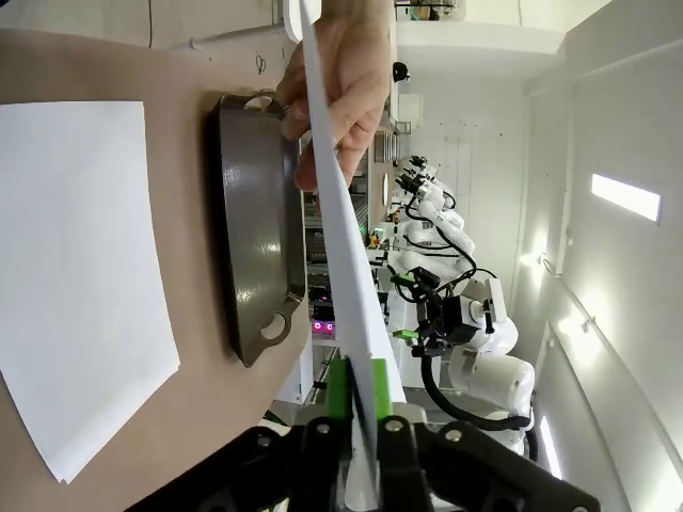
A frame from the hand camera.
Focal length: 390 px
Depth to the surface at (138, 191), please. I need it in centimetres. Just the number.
34.2

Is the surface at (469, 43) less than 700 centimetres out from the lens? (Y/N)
Y

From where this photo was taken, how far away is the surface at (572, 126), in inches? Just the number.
131.9

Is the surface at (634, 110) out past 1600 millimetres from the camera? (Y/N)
Y

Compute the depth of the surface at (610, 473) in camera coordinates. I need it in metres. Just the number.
2.195

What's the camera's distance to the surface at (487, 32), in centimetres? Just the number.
345.9

